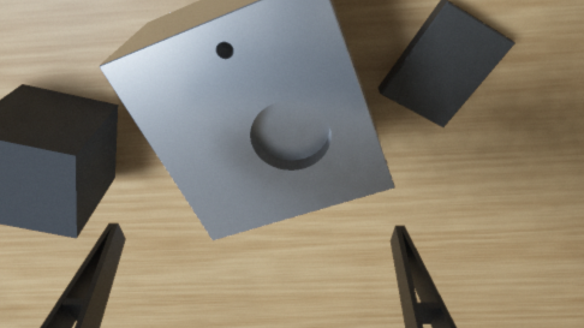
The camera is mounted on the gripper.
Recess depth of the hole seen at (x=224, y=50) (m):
0.011 m
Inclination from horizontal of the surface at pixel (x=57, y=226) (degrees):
0°
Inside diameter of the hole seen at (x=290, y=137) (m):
0.035 m
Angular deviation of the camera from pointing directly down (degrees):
34°
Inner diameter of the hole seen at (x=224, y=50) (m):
0.007 m
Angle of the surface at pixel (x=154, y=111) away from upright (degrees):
90°
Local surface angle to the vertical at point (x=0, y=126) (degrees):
0°
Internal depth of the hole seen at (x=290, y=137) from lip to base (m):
0.008 m
